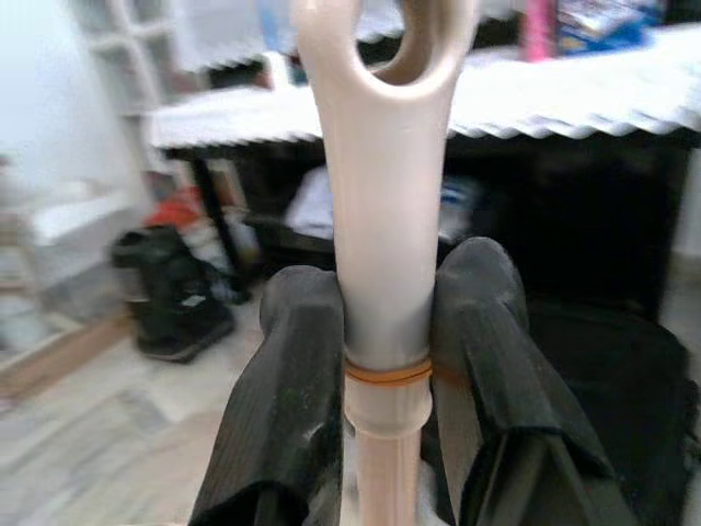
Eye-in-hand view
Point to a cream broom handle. column 383, row 209
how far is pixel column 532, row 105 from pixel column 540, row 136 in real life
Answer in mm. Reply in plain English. Best guess: 55 millimeters.
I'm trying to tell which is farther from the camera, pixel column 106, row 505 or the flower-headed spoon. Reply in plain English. I can't spot any flower-headed spoon.
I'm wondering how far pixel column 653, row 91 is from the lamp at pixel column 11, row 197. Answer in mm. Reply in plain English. I don't see the lamp anywhere in the frame.
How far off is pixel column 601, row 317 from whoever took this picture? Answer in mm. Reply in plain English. 930 millimeters from the camera.
